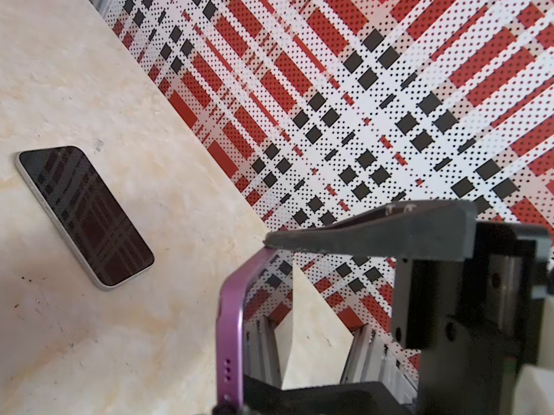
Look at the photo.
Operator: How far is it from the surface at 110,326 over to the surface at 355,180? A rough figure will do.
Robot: about 0.41 metres
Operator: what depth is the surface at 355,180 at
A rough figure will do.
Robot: about 0.57 metres
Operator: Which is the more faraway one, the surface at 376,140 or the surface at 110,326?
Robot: the surface at 376,140
